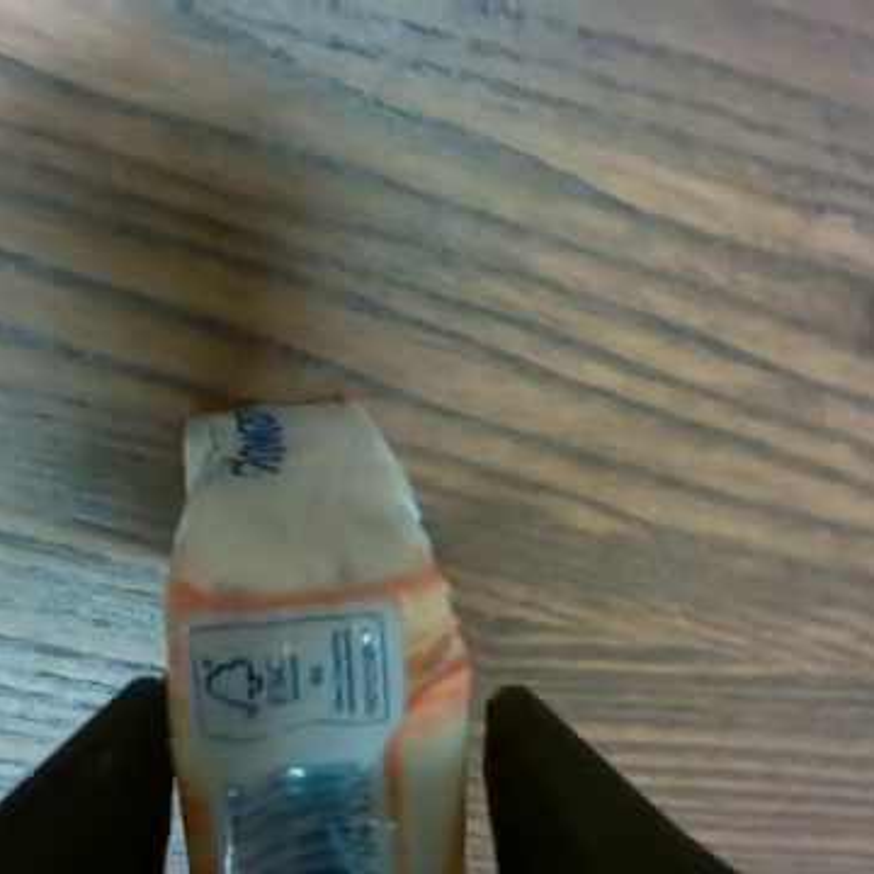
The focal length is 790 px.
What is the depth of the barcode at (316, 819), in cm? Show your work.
Real size ≈ 1.4 cm
Edges: (229, 819), (379, 819)
Size in the image = 379 - 229 = 150 px
Distance = focal length · real size / size in the image = 790 · 1.4 / 150 = 7.4 cm
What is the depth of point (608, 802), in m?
0.06
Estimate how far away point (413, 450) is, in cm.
11.7
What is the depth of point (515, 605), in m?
0.13
